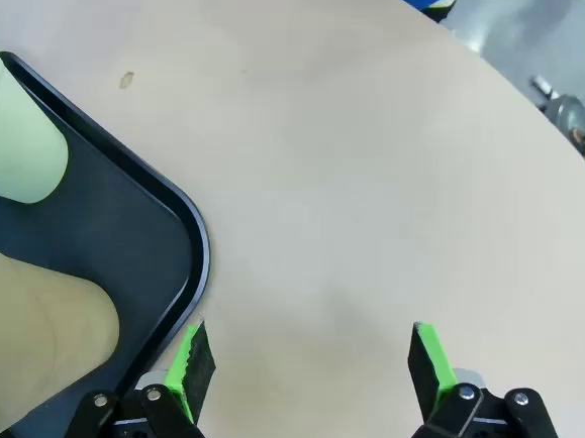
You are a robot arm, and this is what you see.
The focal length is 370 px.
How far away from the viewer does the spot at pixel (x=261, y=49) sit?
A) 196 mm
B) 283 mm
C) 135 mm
B
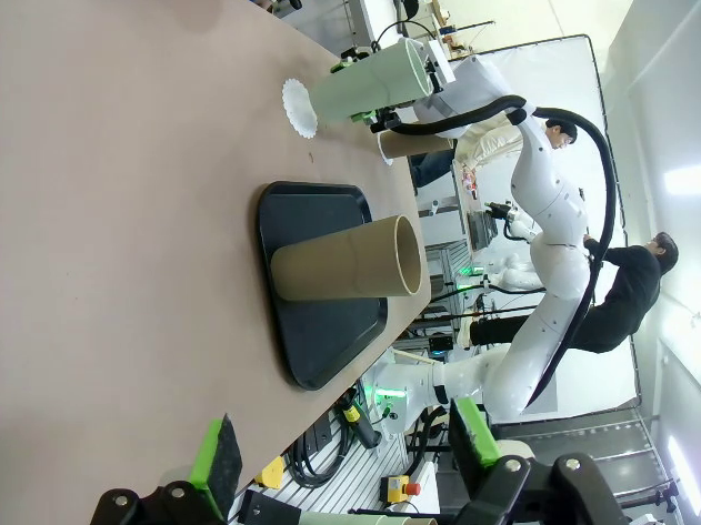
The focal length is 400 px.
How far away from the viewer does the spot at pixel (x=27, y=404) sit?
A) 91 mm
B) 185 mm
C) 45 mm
B
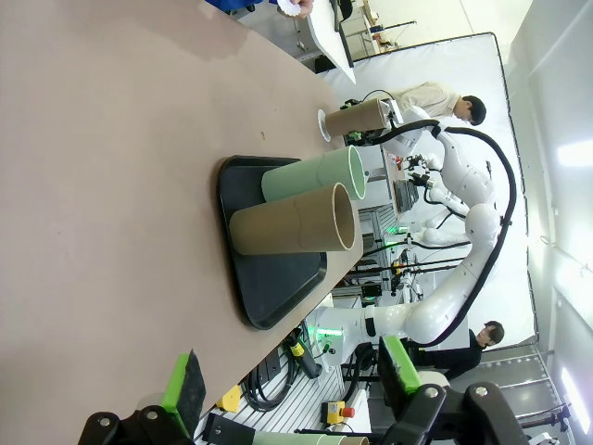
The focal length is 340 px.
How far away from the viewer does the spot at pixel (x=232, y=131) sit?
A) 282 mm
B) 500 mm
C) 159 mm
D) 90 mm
B
